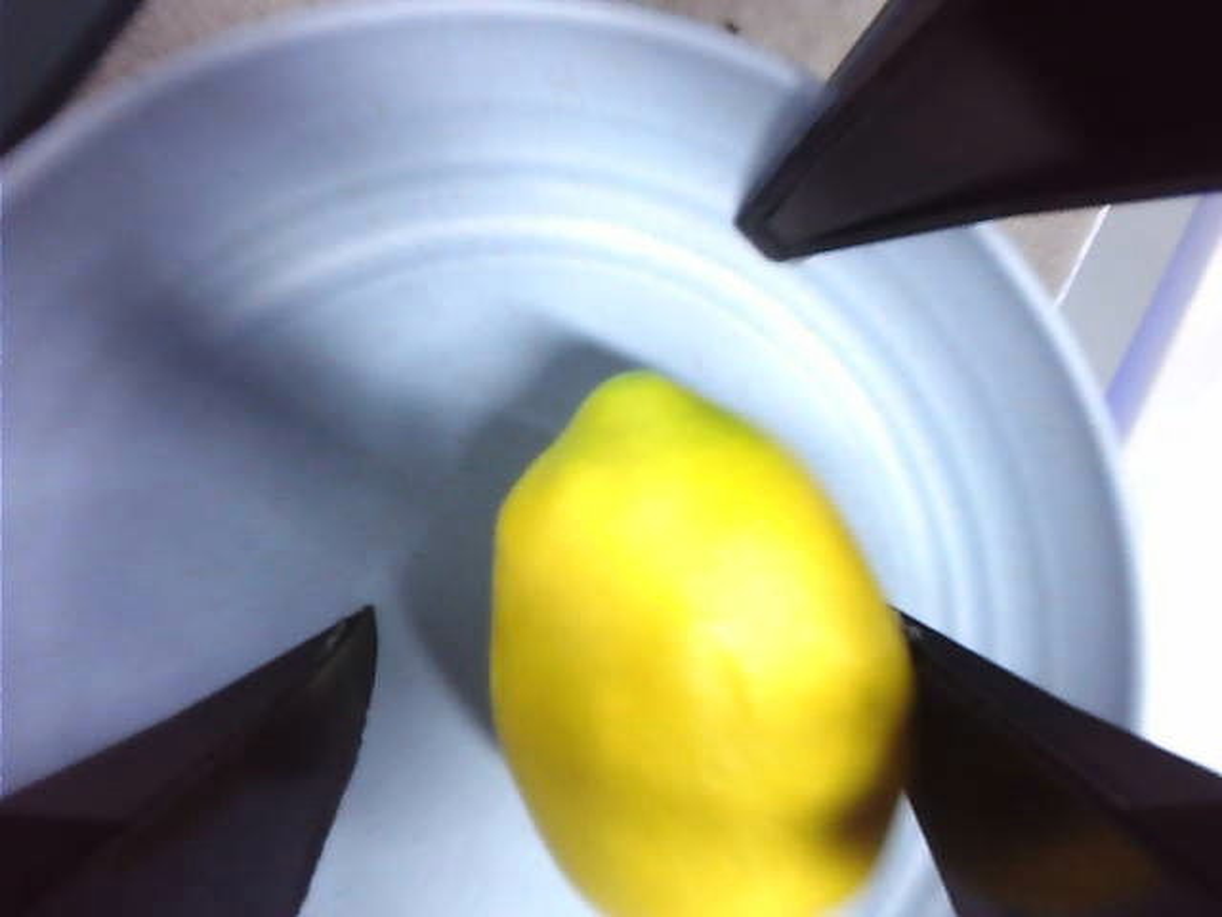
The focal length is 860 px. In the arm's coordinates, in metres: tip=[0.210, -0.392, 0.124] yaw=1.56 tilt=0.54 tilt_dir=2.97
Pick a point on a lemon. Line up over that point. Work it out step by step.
Lemon: pixel (688, 669)
Where the gripper would land: (632, 668)
Error right in the image ~ 0.003 m
Error up in the image ~ 0.001 m
Image right, in the arm's axes = (cos(yaw), sin(yaw)) = (cos(1.56), sin(1.56)) = (0.011, 1.000)
Image up, in the arm's axes = (-sin(yaw), cos(yaw)) = (-1.000, 0.011)
Move = error right * image right + error up * image up = 0.003 * (0.011, 1.000) + 0.001 * (-1.000, 0.011) = (-0.001, 0.003) m
Goal = tip + move = (0.210, -0.392) + (-0.001, 0.003) = (0.209, -0.389) m
Distance to move = sqrt((-0.001)**2 + 0.003**2) = 0.003 m
Lined up before the move (within 0.02 m)? 0.003 < 0.02, so yes
